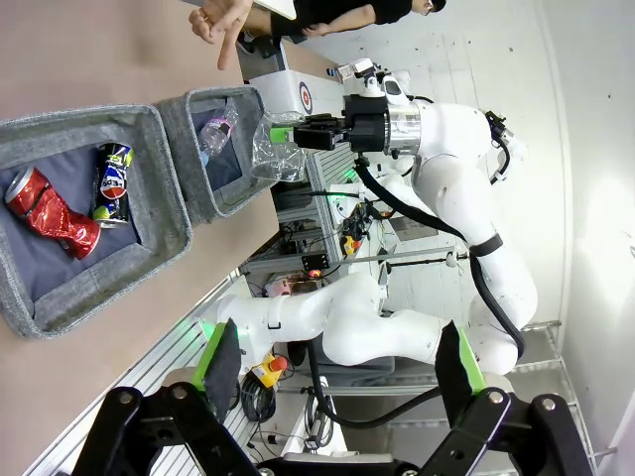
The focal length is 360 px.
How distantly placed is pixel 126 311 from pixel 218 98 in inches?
19.04

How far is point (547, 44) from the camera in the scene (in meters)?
2.695

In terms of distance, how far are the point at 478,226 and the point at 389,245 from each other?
250.0cm

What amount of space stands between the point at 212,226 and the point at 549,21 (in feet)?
12.614

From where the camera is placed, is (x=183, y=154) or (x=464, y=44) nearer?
(x=183, y=154)

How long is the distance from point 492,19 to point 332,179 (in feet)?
8.410

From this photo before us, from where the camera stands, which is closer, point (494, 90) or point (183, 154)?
point (183, 154)

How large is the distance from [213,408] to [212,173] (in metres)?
0.648

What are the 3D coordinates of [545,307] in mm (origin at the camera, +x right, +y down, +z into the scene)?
(2587, 753, 3584)

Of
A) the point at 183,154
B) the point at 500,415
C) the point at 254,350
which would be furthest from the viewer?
the point at 254,350

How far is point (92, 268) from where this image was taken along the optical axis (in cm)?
40.9

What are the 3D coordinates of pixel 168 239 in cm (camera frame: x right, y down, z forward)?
(-23.2, -0.5, 51.4)

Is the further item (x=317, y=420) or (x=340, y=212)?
(x=340, y=212)

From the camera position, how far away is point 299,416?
3.486 feet

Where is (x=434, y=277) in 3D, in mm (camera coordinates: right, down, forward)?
(1223, 373, 3791)

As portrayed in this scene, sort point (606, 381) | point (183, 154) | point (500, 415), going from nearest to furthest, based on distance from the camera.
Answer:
1. point (500, 415)
2. point (183, 154)
3. point (606, 381)

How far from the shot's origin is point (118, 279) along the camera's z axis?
444 mm

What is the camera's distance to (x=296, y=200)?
2.300 m

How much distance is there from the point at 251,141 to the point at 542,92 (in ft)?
11.102

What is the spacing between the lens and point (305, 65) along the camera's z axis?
6.078ft

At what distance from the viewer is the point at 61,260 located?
0.363 metres

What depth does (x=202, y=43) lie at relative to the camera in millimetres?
689

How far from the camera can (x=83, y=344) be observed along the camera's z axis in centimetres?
38.2
